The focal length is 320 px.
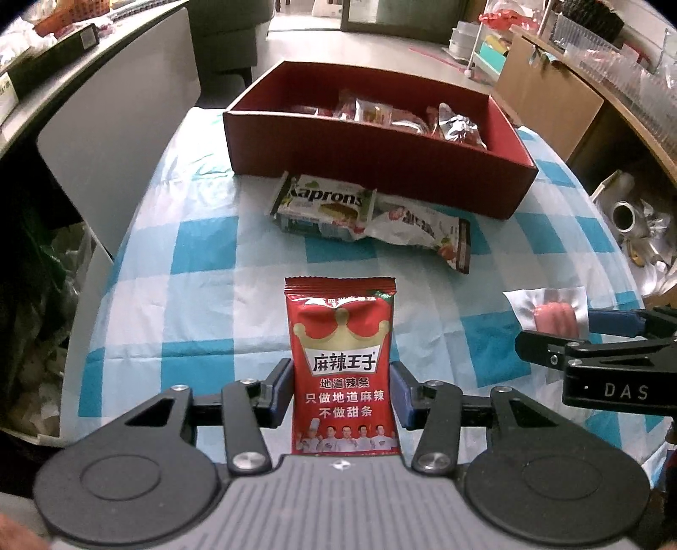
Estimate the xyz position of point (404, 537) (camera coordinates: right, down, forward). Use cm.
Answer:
(1.0, 4.0, 3.9)

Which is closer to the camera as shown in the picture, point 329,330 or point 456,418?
point 456,418

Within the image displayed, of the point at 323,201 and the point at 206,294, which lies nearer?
the point at 206,294

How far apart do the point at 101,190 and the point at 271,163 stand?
256 millimetres

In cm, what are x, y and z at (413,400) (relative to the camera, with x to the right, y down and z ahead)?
(2.5, 3.6, 10.2)

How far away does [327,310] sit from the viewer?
156 millimetres

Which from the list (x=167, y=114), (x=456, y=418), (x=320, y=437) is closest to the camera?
(x=456, y=418)

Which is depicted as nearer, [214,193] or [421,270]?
[421,270]

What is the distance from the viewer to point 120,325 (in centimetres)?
19.8

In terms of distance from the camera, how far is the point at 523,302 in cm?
18.5

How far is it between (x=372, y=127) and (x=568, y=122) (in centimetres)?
64.5

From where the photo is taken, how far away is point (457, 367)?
20.8cm

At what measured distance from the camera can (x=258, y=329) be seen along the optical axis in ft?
0.682

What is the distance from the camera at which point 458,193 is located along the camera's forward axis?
266 millimetres

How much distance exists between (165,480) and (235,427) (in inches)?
1.07

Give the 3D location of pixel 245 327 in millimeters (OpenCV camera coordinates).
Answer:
(-65, 23, 208)

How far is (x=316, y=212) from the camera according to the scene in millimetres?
237

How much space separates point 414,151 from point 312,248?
0.117m

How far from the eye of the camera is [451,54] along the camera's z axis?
1210 millimetres

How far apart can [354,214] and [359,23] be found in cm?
179.5

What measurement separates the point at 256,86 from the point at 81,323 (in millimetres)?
316

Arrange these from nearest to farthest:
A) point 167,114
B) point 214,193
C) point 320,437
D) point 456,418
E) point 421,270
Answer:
point 456,418 < point 320,437 < point 421,270 < point 214,193 < point 167,114

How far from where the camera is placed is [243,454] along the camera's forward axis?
62mm
